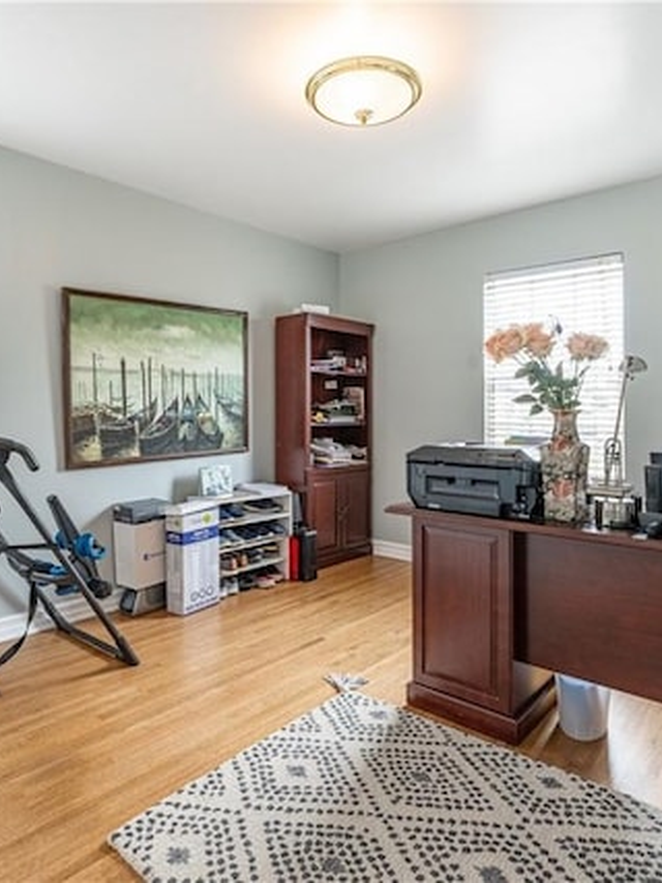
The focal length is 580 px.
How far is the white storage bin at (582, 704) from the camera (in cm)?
225.6
